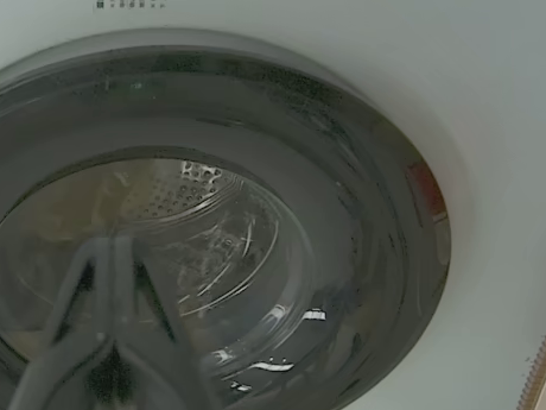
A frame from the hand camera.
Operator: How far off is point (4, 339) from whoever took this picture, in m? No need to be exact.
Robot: 0.53 metres
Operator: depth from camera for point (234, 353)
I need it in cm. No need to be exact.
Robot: 65 centimetres
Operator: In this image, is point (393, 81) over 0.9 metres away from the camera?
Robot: No
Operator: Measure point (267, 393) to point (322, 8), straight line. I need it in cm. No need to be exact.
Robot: 39 centimetres
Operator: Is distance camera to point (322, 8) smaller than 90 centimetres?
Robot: Yes
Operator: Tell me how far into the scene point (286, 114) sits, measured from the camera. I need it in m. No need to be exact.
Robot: 0.41 metres
